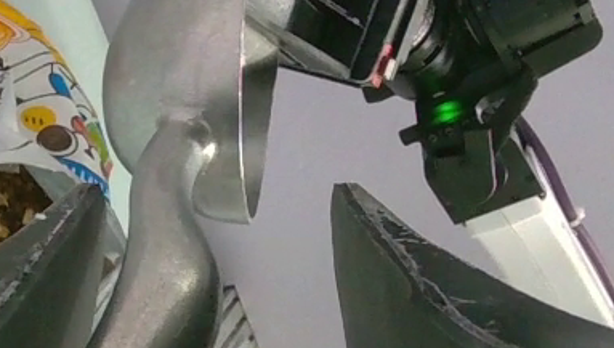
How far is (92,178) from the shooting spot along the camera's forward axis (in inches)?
17.00

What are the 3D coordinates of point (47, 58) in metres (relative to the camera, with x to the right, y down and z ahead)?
(-0.185, -0.081, 0.468)

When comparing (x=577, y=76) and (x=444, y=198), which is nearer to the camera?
(x=444, y=198)

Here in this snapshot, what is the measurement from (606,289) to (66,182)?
0.373m

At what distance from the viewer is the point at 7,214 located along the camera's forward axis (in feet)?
1.569

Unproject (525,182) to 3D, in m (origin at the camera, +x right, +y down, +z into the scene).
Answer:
(0.126, 0.004, 0.424)

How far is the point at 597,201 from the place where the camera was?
2.757 ft

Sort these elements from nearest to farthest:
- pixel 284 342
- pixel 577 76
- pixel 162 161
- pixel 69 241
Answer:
pixel 69 241 < pixel 162 161 < pixel 577 76 < pixel 284 342

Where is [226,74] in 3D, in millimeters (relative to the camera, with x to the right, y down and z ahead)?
(-20, -24, 166)

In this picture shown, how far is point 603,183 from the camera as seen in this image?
83.3 centimetres

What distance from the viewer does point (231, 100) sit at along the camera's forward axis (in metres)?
0.166

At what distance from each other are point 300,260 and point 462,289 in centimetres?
86.9

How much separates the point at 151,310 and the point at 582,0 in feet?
1.025

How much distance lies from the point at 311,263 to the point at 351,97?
0.777 ft

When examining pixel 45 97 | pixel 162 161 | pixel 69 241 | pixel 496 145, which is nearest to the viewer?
pixel 69 241

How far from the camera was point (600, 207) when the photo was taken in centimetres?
84.2

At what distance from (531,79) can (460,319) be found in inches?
12.82

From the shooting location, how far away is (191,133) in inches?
6.47

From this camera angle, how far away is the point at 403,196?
0.892m

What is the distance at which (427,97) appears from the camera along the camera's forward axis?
40.2 centimetres

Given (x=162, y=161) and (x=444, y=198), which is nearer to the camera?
(x=162, y=161)

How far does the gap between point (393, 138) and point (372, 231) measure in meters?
0.766
